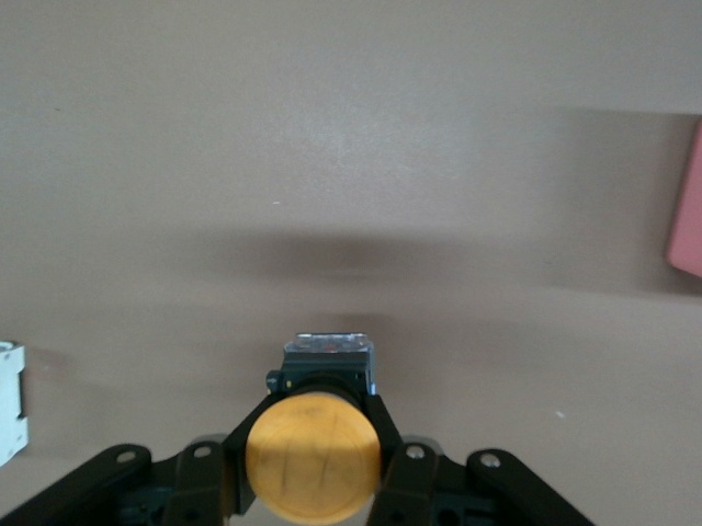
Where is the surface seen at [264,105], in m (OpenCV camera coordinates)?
(-0.054, -0.098, 0.259)

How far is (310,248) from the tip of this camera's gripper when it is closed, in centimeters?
13.1

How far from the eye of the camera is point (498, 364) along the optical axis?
11.20 inches

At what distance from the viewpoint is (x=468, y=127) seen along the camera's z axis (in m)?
0.261

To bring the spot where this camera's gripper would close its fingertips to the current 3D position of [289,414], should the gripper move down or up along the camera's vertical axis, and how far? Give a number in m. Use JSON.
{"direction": "up", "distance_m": 0.017}

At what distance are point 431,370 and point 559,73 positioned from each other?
0.203 meters

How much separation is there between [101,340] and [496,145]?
28.8cm

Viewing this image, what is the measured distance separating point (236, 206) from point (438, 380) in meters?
0.176

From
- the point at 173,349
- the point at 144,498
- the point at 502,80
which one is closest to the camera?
the point at 144,498

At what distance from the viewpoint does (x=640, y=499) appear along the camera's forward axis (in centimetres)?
29.9

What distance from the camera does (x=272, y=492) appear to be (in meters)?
0.117

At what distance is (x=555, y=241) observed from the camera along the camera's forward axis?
0.271m

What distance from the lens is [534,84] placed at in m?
0.256

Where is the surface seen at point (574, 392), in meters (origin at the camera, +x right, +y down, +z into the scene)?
(0.150, 0.087, 0.287)

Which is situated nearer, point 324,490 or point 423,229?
point 324,490

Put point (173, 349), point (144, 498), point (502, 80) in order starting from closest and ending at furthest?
1. point (144, 498)
2. point (502, 80)
3. point (173, 349)

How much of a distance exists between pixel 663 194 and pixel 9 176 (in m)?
0.414

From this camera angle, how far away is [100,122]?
261 mm

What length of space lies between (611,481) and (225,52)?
386mm

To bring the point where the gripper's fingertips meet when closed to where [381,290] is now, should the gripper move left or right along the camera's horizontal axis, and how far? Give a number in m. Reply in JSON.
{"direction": "right", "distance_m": 0.029}

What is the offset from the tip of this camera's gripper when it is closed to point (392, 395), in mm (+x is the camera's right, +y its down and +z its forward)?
(37, 29, 124)

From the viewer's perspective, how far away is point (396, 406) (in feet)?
0.950

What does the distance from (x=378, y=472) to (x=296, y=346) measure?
7.3 cm

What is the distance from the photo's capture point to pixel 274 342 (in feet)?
0.929

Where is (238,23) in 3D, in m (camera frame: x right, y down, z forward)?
(-0.069, -0.145, 0.252)

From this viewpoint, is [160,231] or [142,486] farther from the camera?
[160,231]

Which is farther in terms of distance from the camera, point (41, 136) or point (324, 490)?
point (41, 136)
